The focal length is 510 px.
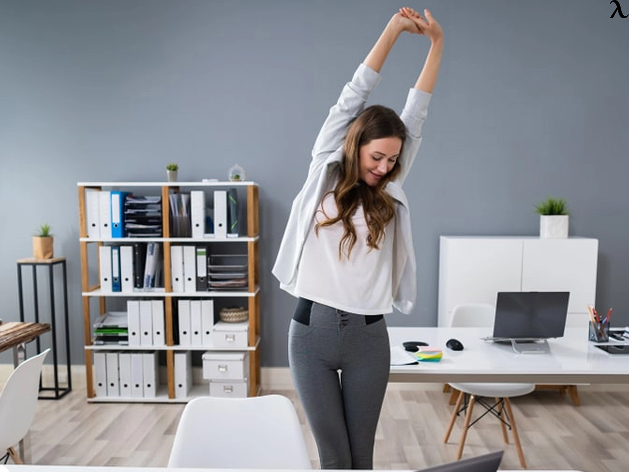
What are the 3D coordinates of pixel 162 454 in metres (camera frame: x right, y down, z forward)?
(-0.90, 1.30, 3.06)

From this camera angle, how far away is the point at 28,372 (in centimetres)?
224

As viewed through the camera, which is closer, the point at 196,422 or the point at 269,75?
the point at 196,422

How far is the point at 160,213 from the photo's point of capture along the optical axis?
3807 millimetres

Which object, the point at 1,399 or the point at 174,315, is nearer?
the point at 1,399

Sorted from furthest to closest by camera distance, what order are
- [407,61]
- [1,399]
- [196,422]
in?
[407,61]
[1,399]
[196,422]

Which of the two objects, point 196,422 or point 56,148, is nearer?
point 196,422

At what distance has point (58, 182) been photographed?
164 inches

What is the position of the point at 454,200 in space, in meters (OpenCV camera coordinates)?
(1.13, -0.29, 4.04)

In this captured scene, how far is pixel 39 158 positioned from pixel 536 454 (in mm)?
4211

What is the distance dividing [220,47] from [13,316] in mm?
2789

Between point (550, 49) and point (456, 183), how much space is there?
1.27m

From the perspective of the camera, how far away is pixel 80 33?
4.06 meters

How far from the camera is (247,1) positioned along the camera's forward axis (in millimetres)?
3965

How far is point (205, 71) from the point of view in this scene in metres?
4.04

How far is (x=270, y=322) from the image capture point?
418 centimetres

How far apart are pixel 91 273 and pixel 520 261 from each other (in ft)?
11.0

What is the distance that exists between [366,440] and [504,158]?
2971 mm

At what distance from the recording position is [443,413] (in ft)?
11.9

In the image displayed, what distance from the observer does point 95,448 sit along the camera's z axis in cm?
315

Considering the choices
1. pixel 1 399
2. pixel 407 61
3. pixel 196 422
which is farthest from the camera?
pixel 407 61

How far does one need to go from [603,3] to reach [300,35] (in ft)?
7.77

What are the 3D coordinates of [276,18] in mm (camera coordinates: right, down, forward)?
(-291, -1700, 3969)
